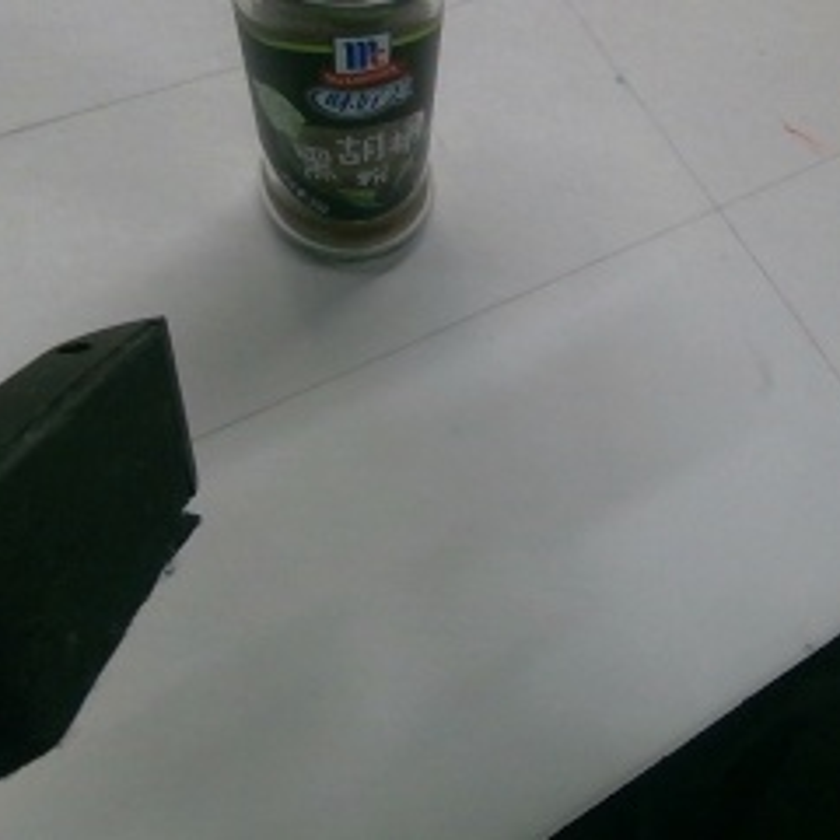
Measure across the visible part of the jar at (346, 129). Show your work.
True span ~ 3.4 cm
Edge pixels: (260, 129), (428, 129)
Apparent span = 428 - 260 = 168 px
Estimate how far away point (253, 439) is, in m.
0.167
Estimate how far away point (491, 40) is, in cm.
21.9
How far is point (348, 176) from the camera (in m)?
0.159
